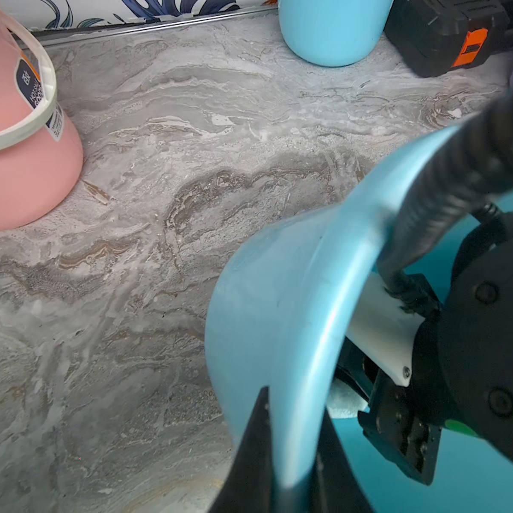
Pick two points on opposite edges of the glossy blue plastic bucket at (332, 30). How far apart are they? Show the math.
Physical span ≈ 13.1 cm
Edge pixels: (282, 33), (381, 33)
Span in the image = 381 − 282 = 99 px
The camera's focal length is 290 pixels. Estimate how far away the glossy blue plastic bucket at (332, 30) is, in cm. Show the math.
Depth = focal length × physical span / span in the image = 290 × 13.1 / 99 = 38.4 cm
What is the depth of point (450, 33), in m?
0.366
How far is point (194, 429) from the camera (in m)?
0.250
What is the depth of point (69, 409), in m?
0.262
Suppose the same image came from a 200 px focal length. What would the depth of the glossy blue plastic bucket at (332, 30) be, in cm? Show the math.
Depth = focal length × physical span / span in the image = 200 × 13.1 / 99 = 26.5 cm
